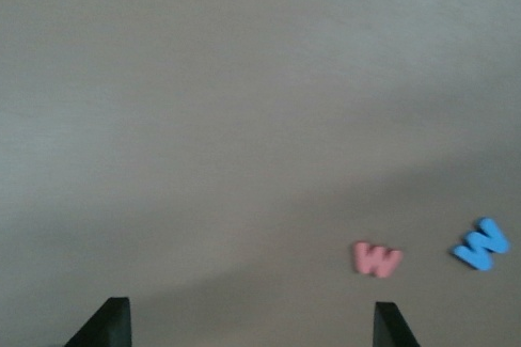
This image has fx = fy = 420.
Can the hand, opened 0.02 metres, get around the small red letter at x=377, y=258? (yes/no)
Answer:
No.
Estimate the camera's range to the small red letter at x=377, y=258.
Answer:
Approx. 0.321 metres.
